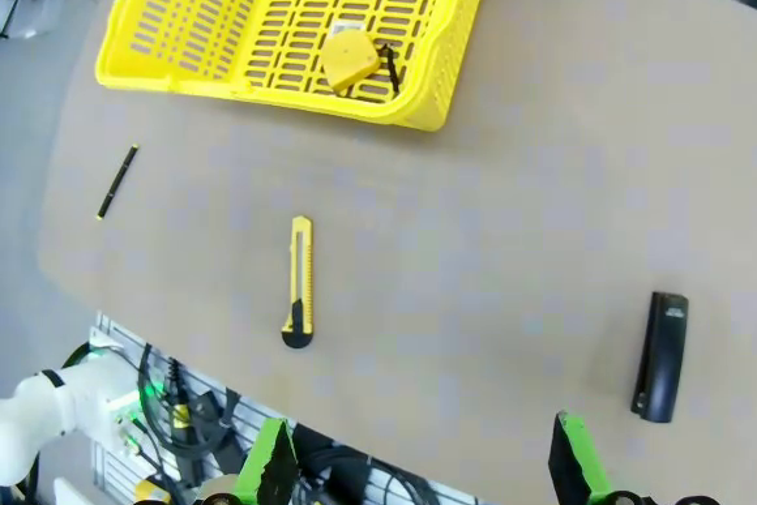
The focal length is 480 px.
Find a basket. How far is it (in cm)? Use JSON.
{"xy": [232, 29], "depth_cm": 48.3}
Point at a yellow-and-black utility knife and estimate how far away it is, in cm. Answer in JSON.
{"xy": [296, 333], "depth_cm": 50.5}
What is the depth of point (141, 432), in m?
0.742
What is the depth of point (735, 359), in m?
0.391
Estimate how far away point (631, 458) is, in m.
0.426
